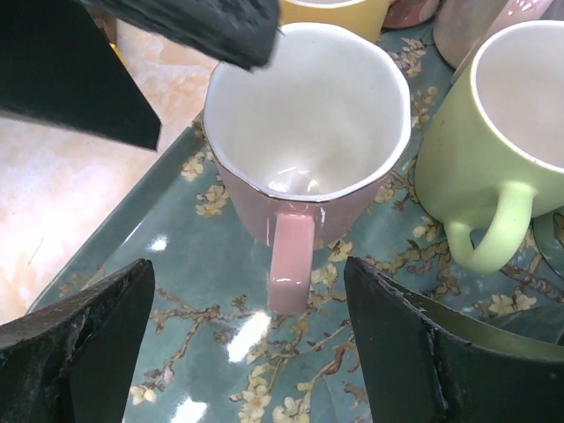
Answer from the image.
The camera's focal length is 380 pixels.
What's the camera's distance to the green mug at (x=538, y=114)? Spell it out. two hundred twenty millimetres
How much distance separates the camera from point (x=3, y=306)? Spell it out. two hundred thirty-one millimetres
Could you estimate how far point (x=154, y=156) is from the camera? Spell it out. two hundred seventy-two millimetres
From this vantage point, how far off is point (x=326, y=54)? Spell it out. one hundred seventy-two millimetres
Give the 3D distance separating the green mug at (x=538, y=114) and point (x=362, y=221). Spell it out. one hundred fourteen millimetres
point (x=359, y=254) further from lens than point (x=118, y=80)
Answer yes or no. yes
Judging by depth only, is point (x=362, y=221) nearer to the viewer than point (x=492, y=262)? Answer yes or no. no
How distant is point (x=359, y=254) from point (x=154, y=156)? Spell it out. one hundred fifty-nine millimetres
